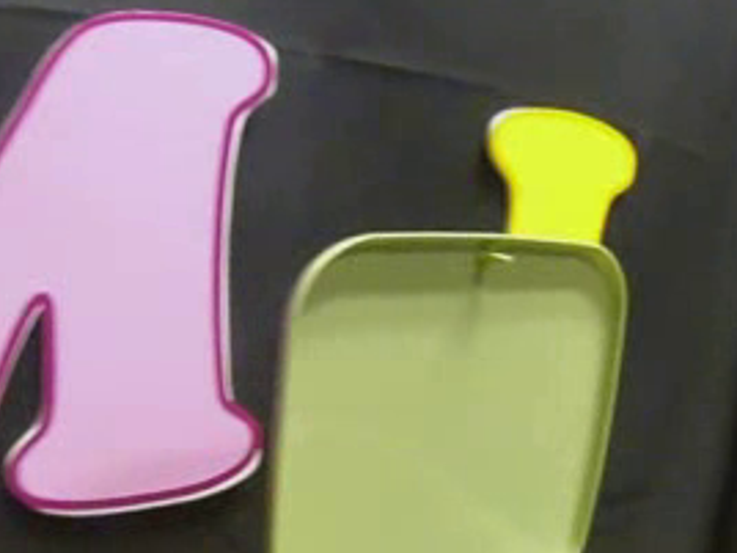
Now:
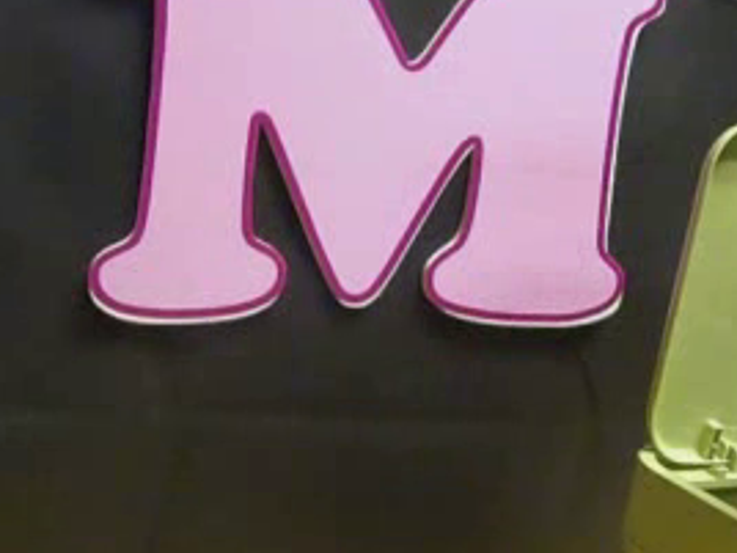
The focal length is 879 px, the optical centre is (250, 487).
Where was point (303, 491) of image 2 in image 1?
out of view
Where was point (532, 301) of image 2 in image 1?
[145, 479]
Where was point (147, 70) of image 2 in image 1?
out of view
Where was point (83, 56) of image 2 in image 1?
out of view
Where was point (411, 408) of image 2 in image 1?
out of view
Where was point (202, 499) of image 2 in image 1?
out of view
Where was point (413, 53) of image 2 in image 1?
out of view
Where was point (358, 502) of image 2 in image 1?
out of view
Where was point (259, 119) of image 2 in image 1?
out of view
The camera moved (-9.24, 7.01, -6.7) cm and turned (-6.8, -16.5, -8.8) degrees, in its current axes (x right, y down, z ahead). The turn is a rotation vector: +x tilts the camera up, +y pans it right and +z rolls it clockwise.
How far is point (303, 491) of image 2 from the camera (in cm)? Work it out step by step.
Same point in image 1: out of view, so can't triangulate
Estimated depth ~ 57.6 cm
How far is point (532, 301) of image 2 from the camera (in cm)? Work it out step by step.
Same point in image 1: (145, 479)
Lens distortion: too large to triangulate
Estimated depth ~ 50.6 cm
